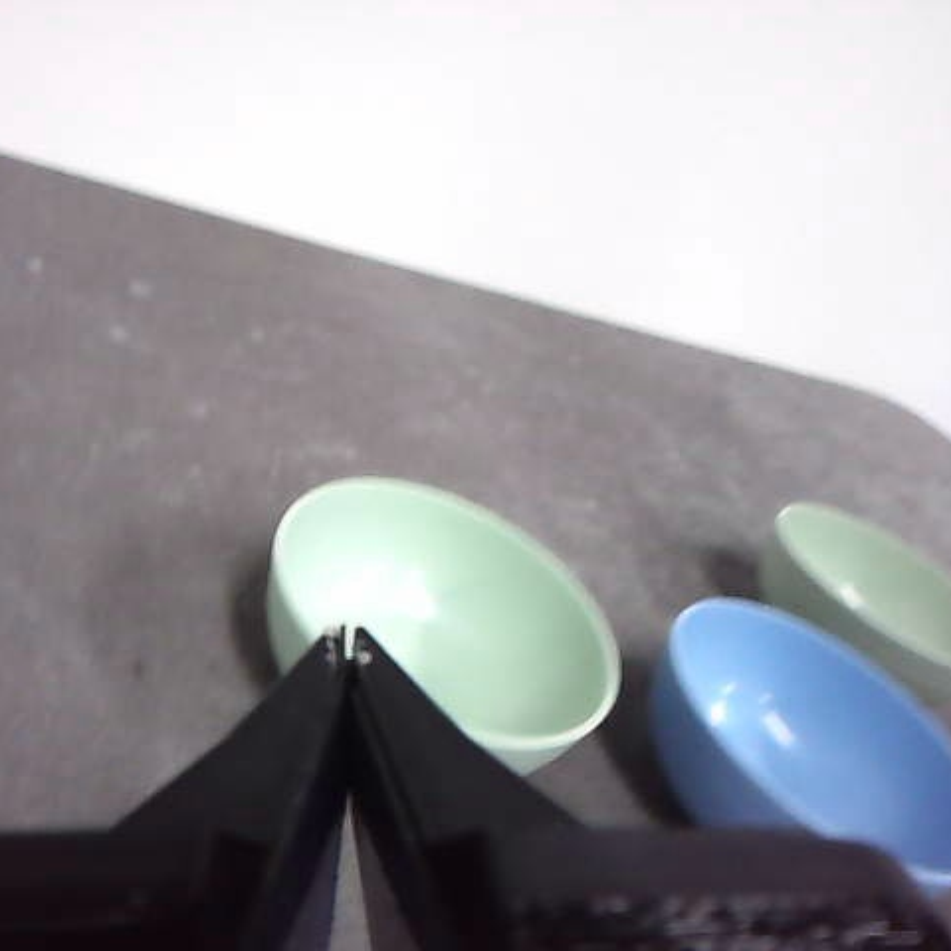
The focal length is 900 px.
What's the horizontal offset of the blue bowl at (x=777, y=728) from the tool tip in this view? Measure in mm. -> I'd say 200 mm right.
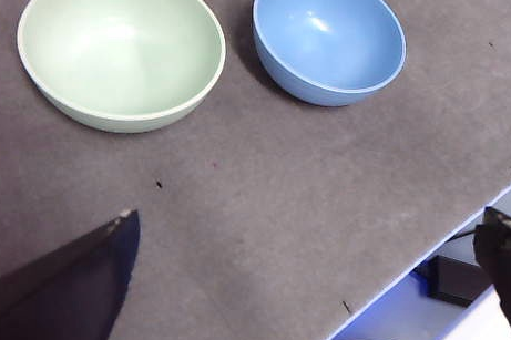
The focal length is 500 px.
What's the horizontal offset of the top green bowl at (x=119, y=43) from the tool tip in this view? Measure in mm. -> I'd say 155 mm left.
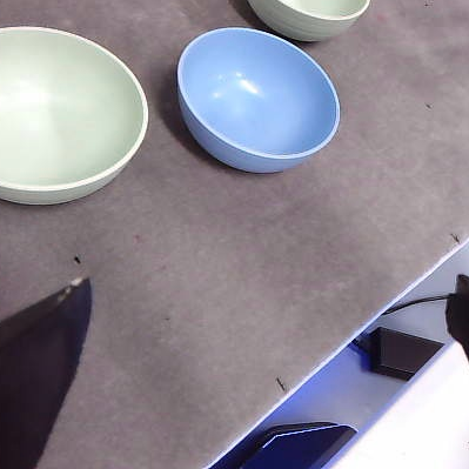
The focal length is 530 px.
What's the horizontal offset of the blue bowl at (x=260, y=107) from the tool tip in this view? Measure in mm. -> I'd say 11 mm left.
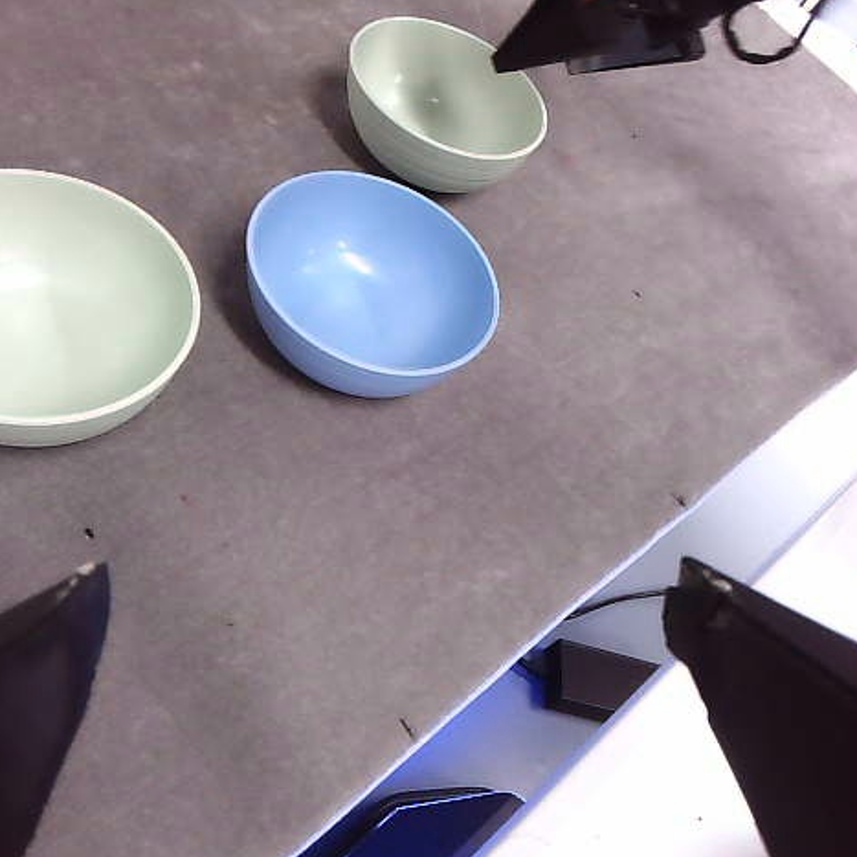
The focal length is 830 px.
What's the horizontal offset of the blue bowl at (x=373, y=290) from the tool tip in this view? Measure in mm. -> I'd say 11 mm left.
